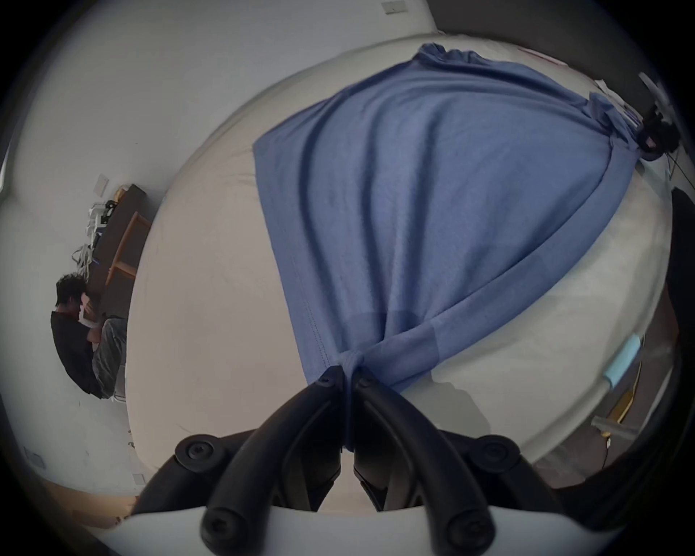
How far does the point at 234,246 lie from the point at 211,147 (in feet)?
2.664

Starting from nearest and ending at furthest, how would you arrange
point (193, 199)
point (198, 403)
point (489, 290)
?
point (489, 290) → point (198, 403) → point (193, 199)

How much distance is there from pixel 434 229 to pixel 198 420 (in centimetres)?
31.9

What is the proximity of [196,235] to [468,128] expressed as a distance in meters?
0.438

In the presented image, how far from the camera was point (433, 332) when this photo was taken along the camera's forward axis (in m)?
0.113

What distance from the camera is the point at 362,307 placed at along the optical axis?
138 millimetres

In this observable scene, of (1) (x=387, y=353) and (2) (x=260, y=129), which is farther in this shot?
(2) (x=260, y=129)

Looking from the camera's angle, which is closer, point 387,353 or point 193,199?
point 387,353

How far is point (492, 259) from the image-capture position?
117mm

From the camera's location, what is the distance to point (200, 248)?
276 mm

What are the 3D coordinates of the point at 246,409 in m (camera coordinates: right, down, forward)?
(-0.091, 0.118, 0.146)

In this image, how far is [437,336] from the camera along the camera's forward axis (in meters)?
0.113

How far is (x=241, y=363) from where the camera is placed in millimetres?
165

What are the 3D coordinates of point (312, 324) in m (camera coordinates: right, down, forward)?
(-0.026, 0.034, 0.147)

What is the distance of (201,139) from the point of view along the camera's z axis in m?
0.844

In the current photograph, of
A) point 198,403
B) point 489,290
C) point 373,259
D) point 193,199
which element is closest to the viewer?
point 489,290

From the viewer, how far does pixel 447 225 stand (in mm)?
137

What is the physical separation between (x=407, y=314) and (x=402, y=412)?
0.069 m

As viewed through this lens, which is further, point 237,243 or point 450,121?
point 237,243

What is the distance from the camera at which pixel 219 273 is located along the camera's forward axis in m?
0.225

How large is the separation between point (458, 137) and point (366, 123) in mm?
116

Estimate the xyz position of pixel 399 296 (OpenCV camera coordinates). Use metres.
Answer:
(0.033, 0.011, 0.130)

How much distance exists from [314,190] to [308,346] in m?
0.154
